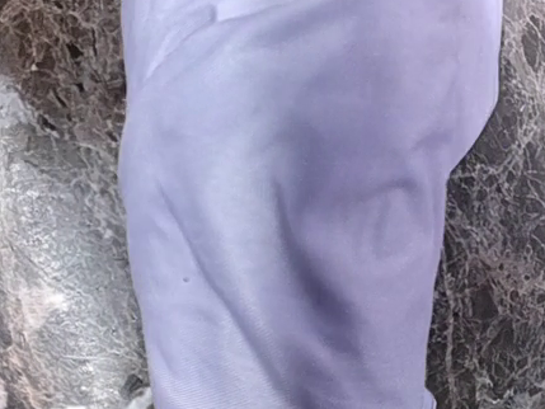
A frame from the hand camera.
depth of pixel (506, 10)
[centimetres] approximately 11.8 centimetres
What's the camera depth reading for pixel (501, 394)? [centimetres] approximately 12.7 centimetres
Depth reading at pixel (116, 33)? [centimetres] approximately 10.2 centimetres
